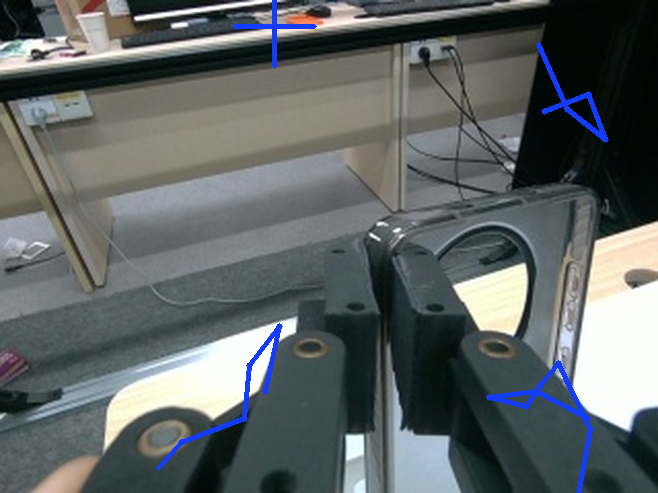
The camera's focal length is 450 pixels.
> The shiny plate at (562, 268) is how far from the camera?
approximately 0.16 m
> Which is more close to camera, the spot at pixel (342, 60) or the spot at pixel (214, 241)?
the spot at pixel (342, 60)
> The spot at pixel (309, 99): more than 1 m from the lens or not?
yes
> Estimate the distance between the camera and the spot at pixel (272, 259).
approximately 1.74 m
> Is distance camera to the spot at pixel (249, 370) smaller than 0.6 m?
yes
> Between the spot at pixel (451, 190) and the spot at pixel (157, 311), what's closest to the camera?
the spot at pixel (157, 311)
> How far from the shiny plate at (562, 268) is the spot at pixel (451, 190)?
approximately 1.90 m
